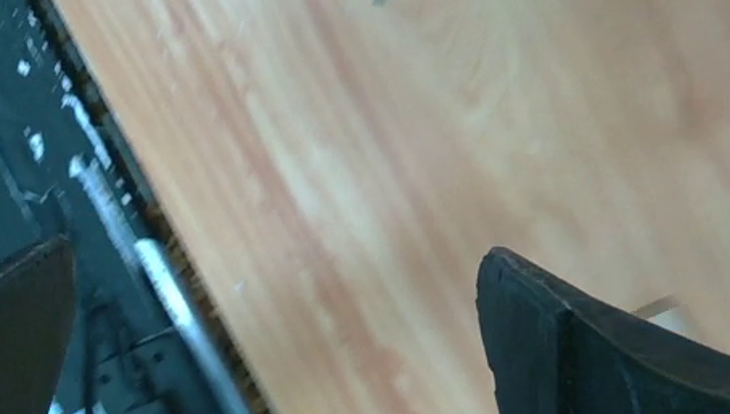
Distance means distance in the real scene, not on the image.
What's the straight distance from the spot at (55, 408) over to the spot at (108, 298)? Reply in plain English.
My estimate is 0.087 m.
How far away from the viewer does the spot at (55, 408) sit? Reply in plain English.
0.414 m, roughly.
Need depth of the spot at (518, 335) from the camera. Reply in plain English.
0.123 m.
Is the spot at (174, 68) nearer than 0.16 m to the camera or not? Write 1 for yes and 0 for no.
0
